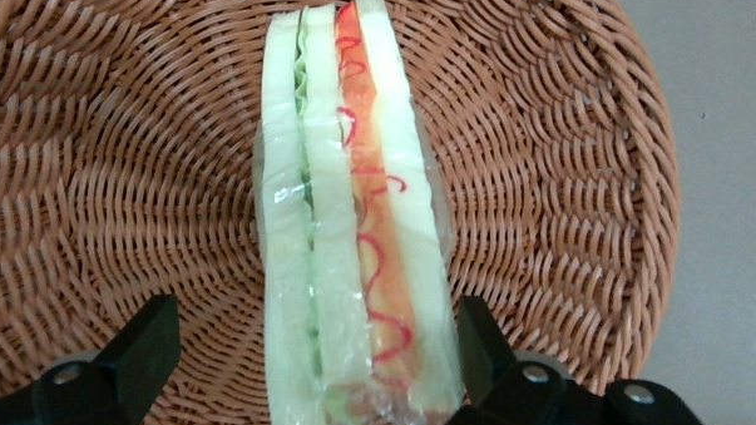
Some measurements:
In this image, the round reddish-brown wicker basket seen at (108, 41) sits on the gripper's left.
As shown by the wrist cam, the gripper reaches the round reddish-brown wicker basket seen at (108, 41) in aim by moving up.
